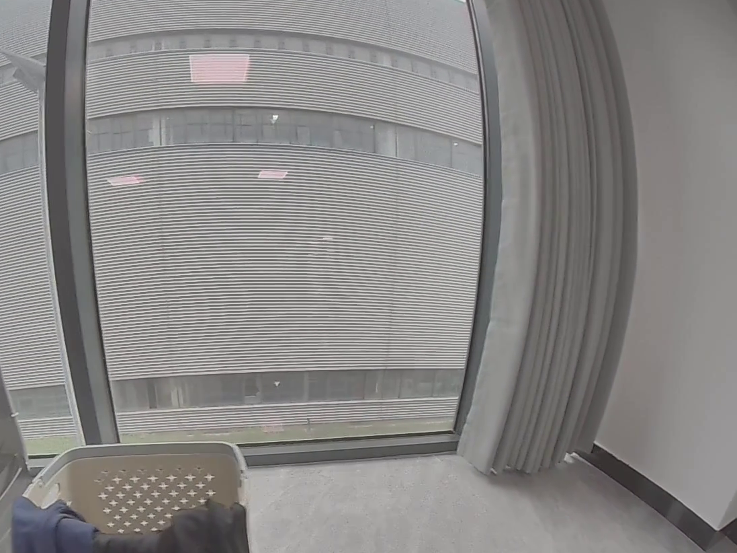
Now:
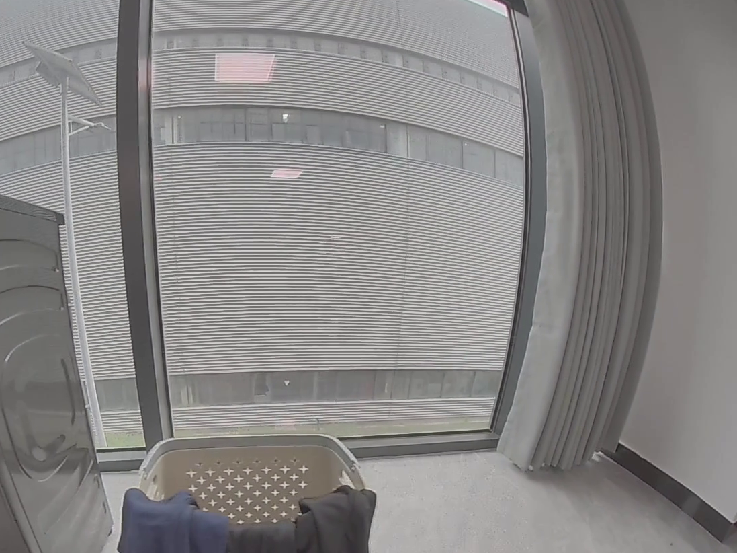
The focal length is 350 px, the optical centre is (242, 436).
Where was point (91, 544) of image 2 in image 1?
hidden
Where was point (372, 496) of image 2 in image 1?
[239, 509]
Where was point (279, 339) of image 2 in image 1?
[220, 342]
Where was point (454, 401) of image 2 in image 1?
[412, 402]
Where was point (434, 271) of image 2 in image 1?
[383, 267]
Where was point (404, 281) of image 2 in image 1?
[350, 278]
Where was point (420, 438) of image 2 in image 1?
[375, 440]
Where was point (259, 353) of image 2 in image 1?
[200, 357]
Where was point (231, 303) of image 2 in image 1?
[169, 308]
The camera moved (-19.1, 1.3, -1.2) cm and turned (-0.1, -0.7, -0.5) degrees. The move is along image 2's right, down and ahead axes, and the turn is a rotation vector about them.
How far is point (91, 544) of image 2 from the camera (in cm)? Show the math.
Same point in image 1: hidden, so can't triangulate
Estimated depth ≈ 80.5 cm
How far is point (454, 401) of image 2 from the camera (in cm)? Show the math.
Same point in image 1: (412, 402)
Lens distortion: too large to triangulate
Estimated depth ≈ 135.7 cm
